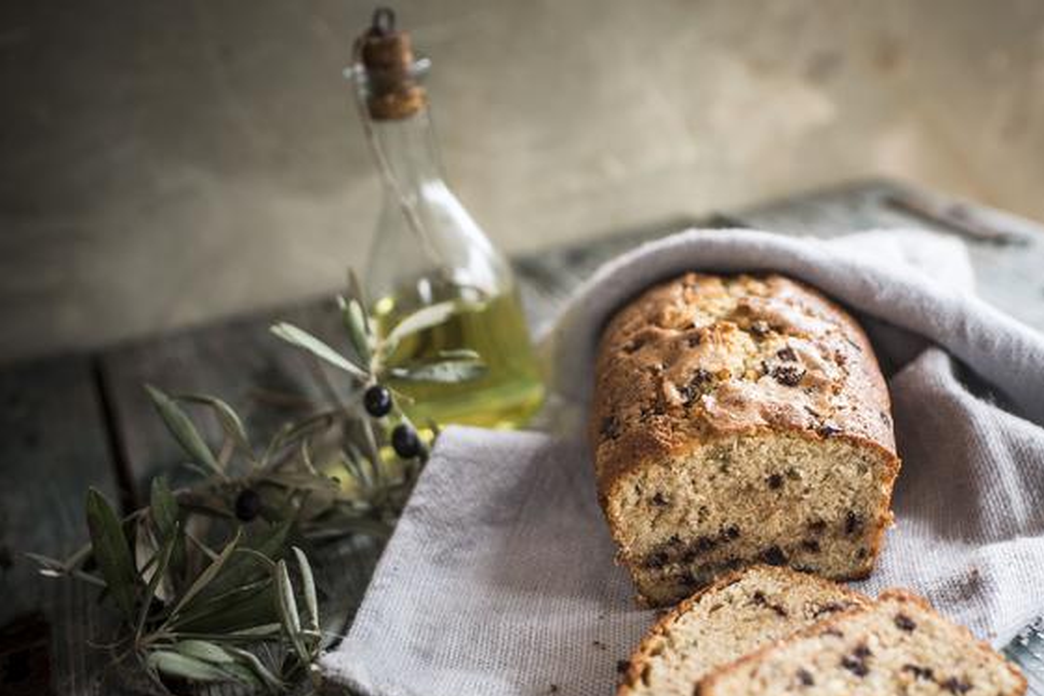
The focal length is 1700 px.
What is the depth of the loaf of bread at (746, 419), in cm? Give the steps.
Edge pixels: (686, 273), (686, 597)
Physical size ≈ 13.9 cm
Apparent size = 597 - 273 = 324 px
Distance = focal length × physical size / apparent size = 1700 × 13.9 / 324 = 72.9 cm
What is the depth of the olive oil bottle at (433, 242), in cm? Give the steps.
Edge pixels: (367, 26), (520, 426)
Physical size ≈ 21.2 cm
Apparent size = √((520 - 367)² + (426 - 26)²) = 428 px
Distance = focal length × physical size / apparent size = 1700 × 21.2 / 428 = 84.2 cm
